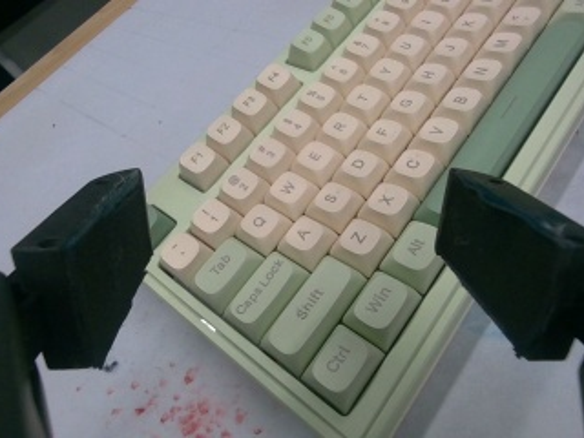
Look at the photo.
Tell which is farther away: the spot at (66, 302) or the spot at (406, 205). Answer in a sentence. Between the spot at (66, 302) and the spot at (406, 205), the object deeper in the scene is the spot at (406, 205).
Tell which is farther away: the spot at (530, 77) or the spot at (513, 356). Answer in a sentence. Between the spot at (530, 77) and the spot at (513, 356), the object deeper in the scene is the spot at (530, 77).
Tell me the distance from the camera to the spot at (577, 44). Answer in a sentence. The spot at (577, 44) sits 17.1 cm from the camera.
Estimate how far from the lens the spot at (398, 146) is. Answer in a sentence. From the viewpoint of this photo, the spot at (398, 146) is 16.5 cm away.
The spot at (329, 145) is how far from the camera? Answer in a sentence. The distance from the camera to the spot at (329, 145) is 17.5 cm.
